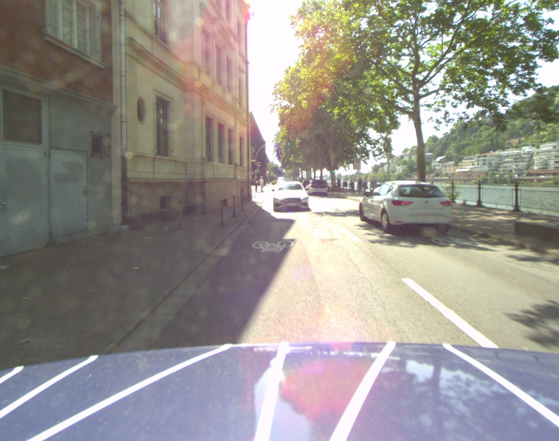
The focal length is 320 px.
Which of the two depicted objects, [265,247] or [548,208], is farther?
[548,208]

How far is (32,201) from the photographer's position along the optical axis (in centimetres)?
679

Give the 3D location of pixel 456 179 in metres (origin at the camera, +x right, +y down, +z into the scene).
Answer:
(11.75, -2.79, 20.70)

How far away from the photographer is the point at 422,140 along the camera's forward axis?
16921 millimetres

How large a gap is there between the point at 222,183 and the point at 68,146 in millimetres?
8678

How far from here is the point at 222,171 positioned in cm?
1637

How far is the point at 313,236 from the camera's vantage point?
8.86 metres

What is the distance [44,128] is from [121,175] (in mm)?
2318

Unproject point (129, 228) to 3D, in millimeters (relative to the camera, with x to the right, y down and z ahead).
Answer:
(-4369, 184, 9389)

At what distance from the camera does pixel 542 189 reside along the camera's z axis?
11.7 metres

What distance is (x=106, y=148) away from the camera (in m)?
8.80

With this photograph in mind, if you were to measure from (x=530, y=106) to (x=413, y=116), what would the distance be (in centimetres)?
599

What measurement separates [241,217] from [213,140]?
410 centimetres

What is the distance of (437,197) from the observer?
7422 mm

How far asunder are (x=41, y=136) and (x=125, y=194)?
2686 mm

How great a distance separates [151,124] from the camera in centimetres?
1046

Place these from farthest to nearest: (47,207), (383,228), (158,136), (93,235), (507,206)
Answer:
1. (507,206)
2. (158,136)
3. (383,228)
4. (93,235)
5. (47,207)

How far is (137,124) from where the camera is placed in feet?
31.7

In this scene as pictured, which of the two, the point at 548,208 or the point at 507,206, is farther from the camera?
the point at 507,206

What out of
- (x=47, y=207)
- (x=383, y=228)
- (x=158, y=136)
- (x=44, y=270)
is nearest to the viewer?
(x=44, y=270)

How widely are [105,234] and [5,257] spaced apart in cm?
271

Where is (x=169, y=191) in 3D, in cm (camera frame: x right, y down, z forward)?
(-411, -111, 1185)

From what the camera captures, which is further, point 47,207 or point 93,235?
point 93,235
